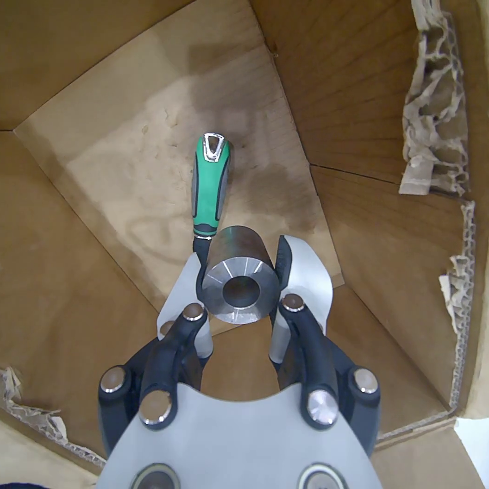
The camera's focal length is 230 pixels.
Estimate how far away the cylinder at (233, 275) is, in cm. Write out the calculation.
Real span ≈ 3.1 cm
Opposite edges: (204, 275), (276, 275)
Span in the image = 276 - 204 = 72 px
Depth = focal length × real span / span in the image = 230 × 3.1 / 72 = 9.9 cm
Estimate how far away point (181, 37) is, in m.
0.159
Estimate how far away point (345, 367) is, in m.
0.073
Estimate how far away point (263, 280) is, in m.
0.098
